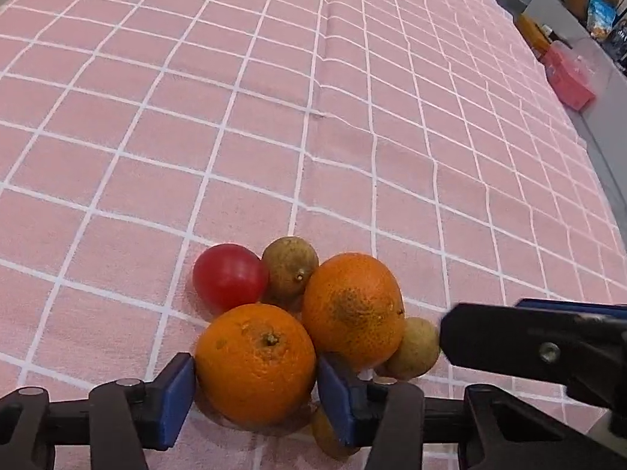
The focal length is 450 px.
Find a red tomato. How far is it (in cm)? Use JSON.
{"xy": [230, 277], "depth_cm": 17.1}
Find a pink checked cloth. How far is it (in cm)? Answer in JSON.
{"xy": [247, 65], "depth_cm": 28.6}
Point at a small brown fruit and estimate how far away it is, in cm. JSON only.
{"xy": [417, 353], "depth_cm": 18.3}
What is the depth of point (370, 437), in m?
0.104
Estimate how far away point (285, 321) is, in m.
0.152
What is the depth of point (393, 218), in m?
0.249
